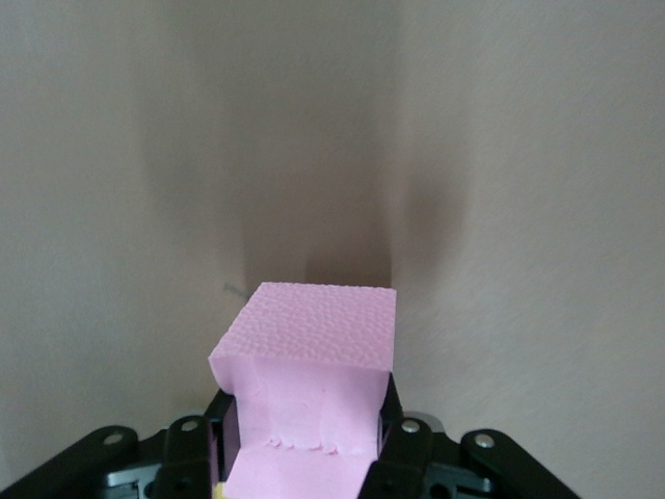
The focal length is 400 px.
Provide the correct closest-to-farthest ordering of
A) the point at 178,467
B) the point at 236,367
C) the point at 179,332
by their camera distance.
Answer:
the point at 178,467
the point at 236,367
the point at 179,332

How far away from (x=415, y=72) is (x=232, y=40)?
79 millimetres

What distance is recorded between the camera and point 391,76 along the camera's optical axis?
0.164 metres

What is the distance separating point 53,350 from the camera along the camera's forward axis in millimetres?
237

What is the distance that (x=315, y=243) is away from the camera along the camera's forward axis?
0.620 ft

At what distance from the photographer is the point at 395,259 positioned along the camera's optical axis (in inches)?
7.24

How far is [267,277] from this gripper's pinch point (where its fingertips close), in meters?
0.065

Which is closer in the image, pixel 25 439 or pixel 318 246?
pixel 318 246

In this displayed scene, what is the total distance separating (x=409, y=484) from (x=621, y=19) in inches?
6.71

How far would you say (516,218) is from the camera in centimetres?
16.9

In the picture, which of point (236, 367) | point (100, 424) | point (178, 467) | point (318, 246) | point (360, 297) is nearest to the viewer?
point (178, 467)

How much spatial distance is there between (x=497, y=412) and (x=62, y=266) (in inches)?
9.45

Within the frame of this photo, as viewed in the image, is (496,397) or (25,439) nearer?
(496,397)

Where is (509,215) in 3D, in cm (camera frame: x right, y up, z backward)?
(7.3, 1.6, -17.0)

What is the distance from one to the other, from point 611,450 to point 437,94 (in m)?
0.182

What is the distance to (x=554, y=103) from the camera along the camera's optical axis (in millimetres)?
155

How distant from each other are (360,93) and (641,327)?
0.156 metres

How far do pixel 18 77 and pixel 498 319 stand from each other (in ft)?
0.843

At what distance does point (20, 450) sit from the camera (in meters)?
0.265

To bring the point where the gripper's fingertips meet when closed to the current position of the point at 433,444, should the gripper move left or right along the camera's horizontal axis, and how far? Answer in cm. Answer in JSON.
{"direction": "right", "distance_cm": 3.8}

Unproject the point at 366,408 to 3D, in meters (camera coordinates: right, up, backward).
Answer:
(0.010, -0.048, -0.126)

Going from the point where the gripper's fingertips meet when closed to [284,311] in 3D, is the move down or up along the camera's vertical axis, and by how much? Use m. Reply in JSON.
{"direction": "up", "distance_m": 0.041}

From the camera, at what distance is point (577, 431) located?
0.619 ft

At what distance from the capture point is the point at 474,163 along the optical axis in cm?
16.7

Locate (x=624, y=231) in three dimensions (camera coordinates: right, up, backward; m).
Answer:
(0.118, 0.009, -0.163)

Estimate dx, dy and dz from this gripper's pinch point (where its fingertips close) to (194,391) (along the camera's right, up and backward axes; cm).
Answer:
(-6.9, -1.5, -6.0)

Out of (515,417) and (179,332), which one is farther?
(179,332)
